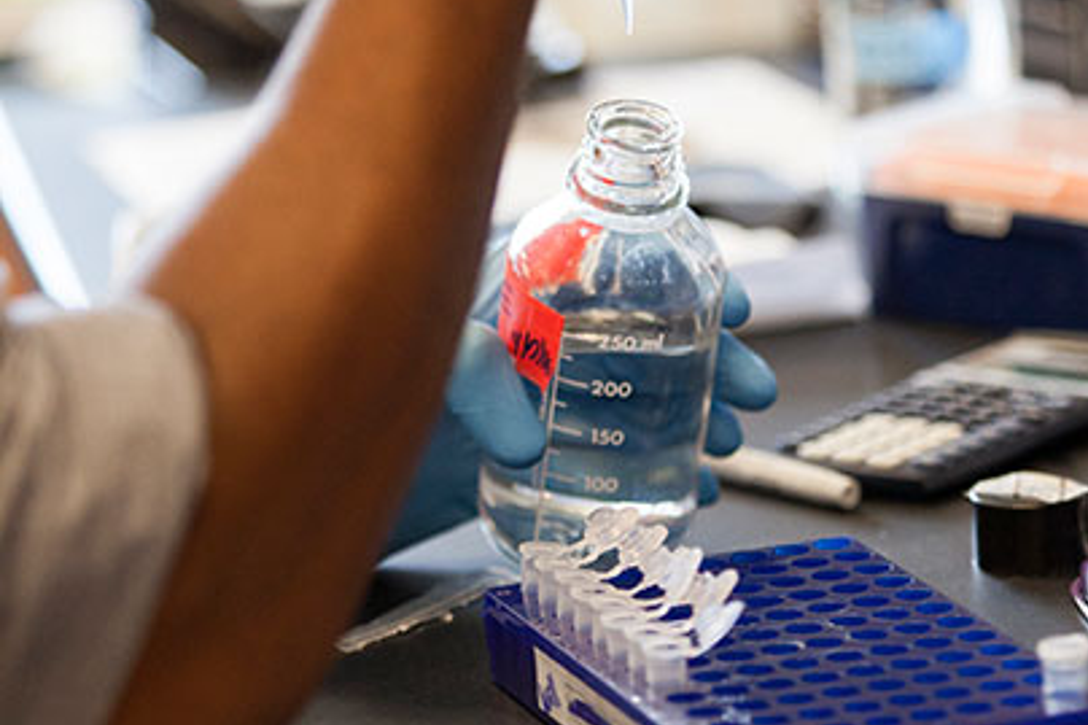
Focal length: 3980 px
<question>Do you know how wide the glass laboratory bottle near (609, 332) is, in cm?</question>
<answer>6.4cm</answer>
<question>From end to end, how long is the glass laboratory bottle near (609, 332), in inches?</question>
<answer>5.2in</answer>
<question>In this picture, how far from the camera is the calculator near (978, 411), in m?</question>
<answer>1.324m</answer>
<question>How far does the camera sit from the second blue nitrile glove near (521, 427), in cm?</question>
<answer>117.3cm</answer>
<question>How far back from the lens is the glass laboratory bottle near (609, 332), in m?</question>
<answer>1.187m</answer>
